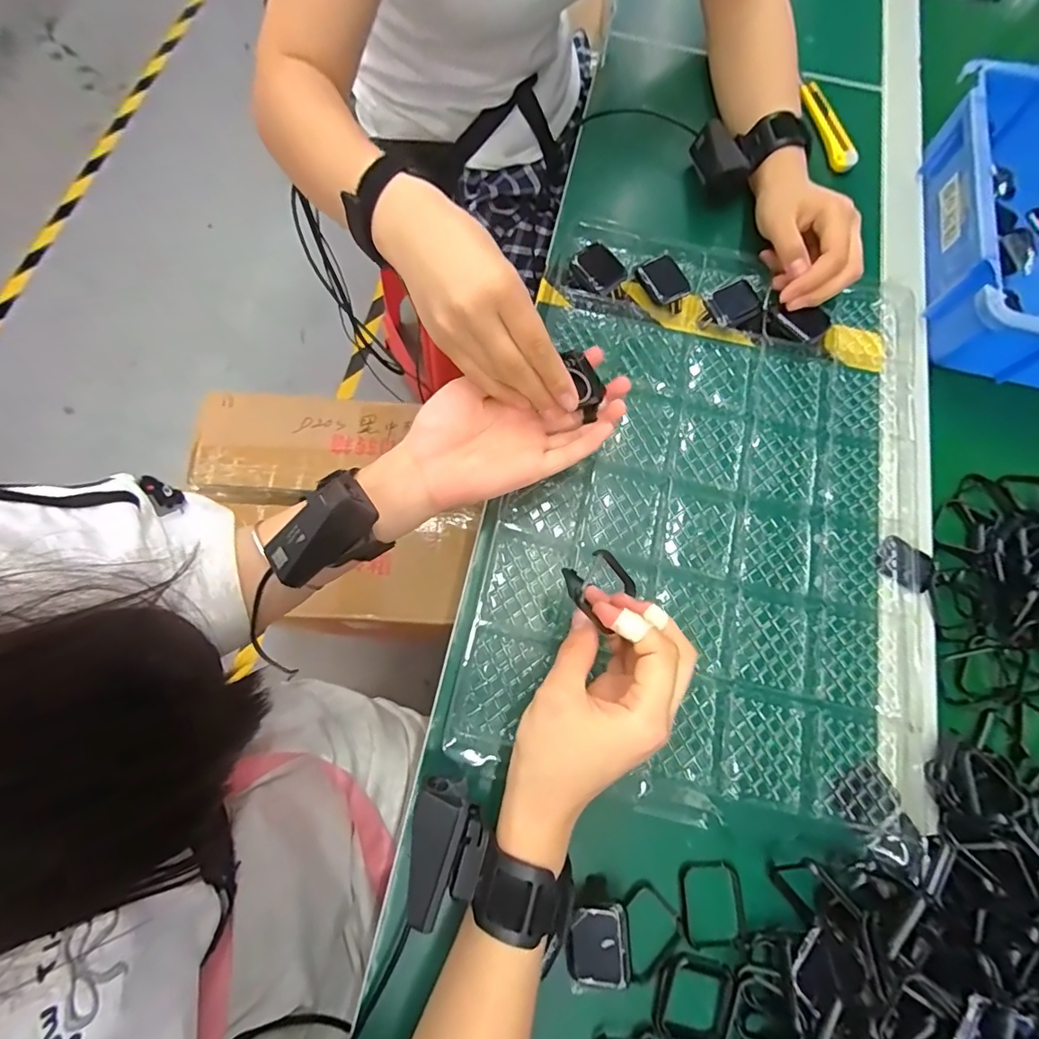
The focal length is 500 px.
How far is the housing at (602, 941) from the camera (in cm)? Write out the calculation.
Edges: (599, 907), (599, 988)
True size ≈ 4.7 cm
Apparent size = 988 - 907 = 81 px
Distance = focal length · true size / apparent size = 500 · 4.7 / 81 = 29.0 cm
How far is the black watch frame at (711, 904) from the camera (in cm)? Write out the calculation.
Edges: (710, 860), (710, 947)
True size ≈ 5.3 cm
Apparent size = 947 - 860 = 87 px
Distance = focal length · true size / apparent size = 500 · 5.3 / 87 = 30.5 cm
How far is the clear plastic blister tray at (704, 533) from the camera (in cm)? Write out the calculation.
Edges: (662, 325), (666, 818)
True size ≈ 36.7 cm
Apparent size = √((666 - 662)² + (818 - 325)²) = 493 px
Distance = focal length · true size / apparent size = 500 · 36.7 / 493 = 37.2 cm
